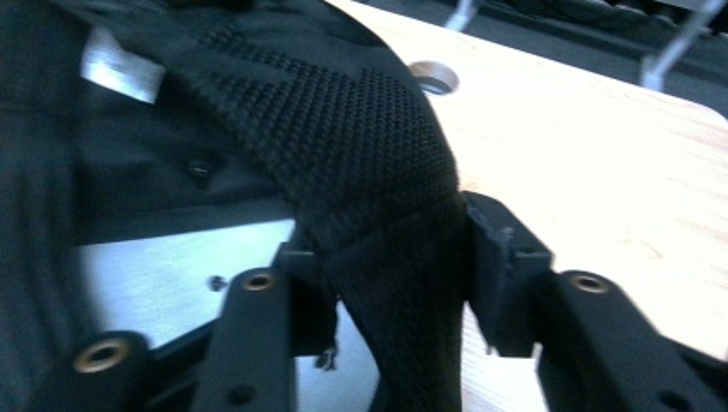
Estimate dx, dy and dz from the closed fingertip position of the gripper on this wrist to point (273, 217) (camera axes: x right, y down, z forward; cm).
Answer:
(-6.2, 0.0, 10.9)

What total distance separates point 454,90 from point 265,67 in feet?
0.89

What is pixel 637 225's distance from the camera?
0.25 m

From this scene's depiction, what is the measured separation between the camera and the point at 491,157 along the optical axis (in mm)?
278

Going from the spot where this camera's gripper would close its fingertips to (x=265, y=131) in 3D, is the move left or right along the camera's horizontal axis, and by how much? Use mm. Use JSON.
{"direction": "left", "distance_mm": 27}

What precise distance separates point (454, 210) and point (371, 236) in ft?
0.09

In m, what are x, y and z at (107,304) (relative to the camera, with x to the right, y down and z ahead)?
(-0.133, 0.051, 0.192)

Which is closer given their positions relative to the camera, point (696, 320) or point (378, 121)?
point (378, 121)

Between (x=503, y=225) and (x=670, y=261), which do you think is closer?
(x=503, y=225)

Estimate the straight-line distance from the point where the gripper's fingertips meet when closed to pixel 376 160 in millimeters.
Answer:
41

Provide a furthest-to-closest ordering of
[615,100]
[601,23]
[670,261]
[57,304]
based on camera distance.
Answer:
[601,23] > [615,100] > [670,261] > [57,304]

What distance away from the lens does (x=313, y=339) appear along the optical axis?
80 mm

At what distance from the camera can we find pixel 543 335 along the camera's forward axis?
7.2cm

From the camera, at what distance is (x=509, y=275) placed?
0.07 metres

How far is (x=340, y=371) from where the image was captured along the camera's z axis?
182 millimetres

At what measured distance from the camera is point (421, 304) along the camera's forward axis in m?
0.08

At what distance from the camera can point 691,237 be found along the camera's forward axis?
0.25 meters

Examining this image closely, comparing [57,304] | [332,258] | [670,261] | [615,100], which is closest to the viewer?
[332,258]

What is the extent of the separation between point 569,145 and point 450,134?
0.309ft

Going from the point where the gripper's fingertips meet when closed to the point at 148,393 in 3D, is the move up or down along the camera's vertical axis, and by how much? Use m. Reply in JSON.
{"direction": "down", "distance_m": 0.021}

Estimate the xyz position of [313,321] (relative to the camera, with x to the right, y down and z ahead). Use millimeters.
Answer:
(-11, 25, 79)

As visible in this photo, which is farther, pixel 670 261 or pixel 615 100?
pixel 615 100

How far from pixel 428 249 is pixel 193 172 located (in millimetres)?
186

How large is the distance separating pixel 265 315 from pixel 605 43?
1.95 m

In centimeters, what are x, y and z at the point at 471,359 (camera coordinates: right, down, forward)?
(5.6, 8.0, 19.2)

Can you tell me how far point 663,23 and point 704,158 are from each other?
192.7cm

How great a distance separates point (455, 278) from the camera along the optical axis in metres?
0.09
